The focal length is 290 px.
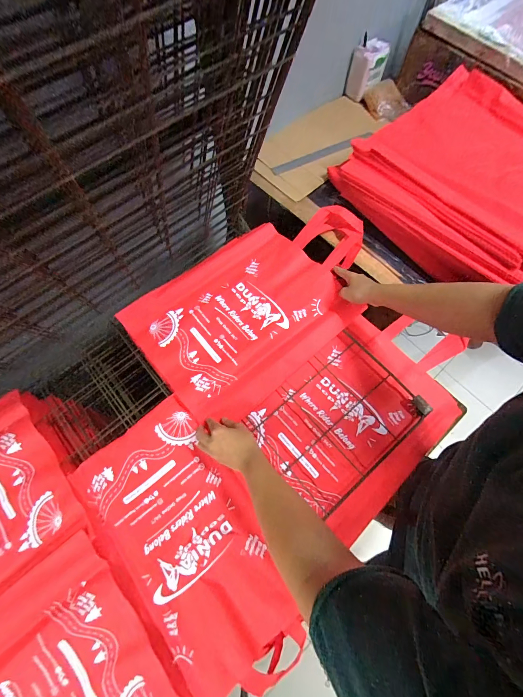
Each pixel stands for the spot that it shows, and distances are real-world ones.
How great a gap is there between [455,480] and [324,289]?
459 millimetres

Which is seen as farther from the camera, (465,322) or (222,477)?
(222,477)

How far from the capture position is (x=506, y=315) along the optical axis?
354 mm

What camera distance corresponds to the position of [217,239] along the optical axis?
0.78m

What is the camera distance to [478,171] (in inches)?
26.69

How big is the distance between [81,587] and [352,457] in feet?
1.75

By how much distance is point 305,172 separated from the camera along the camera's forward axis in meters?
0.81

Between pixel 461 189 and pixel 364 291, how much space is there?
0.35 m

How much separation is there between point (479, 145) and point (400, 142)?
0.18 m

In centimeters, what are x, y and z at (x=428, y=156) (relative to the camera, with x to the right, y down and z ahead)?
(40.3, -46.4, 70.3)

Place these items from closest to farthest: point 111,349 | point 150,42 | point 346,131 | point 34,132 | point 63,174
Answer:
point 150,42
point 34,132
point 63,174
point 111,349
point 346,131

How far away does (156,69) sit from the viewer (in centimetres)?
38.9

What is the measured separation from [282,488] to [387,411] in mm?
320

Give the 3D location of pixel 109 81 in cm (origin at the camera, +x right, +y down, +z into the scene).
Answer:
(-21.3, -37.3, 40.7)

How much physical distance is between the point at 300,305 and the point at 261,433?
296mm

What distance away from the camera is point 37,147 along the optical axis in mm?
469

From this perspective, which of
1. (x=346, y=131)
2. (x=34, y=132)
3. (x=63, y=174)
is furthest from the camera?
(x=346, y=131)

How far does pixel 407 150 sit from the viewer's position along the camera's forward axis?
69.9 centimetres

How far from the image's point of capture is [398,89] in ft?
2.87

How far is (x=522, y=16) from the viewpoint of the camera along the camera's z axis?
2.532ft

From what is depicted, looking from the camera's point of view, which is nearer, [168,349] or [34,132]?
[34,132]

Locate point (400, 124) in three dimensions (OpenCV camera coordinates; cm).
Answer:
(36.2, -58.2, 75.7)

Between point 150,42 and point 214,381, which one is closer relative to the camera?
point 150,42
